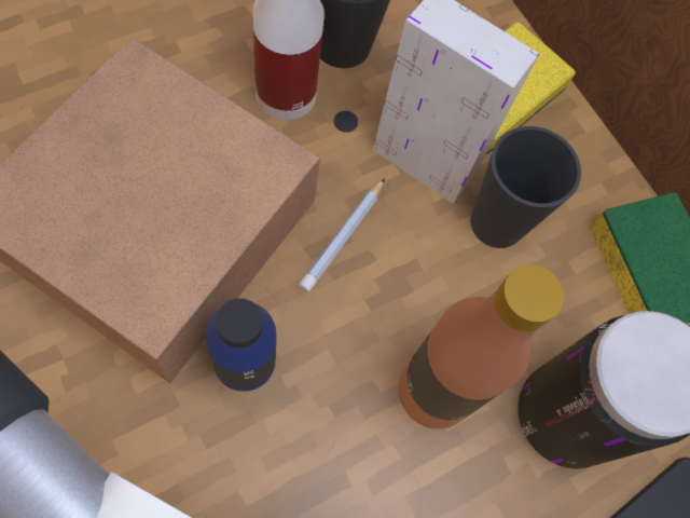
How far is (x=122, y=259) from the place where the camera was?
20.15 inches

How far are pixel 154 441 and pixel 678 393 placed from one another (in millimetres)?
359

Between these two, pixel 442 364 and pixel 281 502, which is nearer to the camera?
pixel 442 364

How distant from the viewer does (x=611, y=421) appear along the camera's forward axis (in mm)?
443

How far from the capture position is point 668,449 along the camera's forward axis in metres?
0.57

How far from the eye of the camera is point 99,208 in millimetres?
525

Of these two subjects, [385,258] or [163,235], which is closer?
[163,235]

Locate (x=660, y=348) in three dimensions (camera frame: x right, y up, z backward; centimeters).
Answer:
(19.2, -5.4, -44.5)

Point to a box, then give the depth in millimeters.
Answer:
(449, 94), 525 millimeters

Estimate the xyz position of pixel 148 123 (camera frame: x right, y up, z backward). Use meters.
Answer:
(-0.149, 0.103, -0.554)

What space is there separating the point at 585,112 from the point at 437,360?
1.173ft

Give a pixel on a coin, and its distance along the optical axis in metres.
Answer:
(345,121), 0.657 metres

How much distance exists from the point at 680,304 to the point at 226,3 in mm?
486

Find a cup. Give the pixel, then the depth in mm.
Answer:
[529,177], 602 mm

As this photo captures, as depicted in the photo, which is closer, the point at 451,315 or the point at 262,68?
the point at 451,315

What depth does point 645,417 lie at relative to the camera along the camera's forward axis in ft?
1.41

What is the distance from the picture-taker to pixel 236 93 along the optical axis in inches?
25.98

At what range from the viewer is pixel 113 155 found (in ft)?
1.78

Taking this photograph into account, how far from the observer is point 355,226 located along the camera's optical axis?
613 mm

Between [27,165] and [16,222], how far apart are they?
46 millimetres
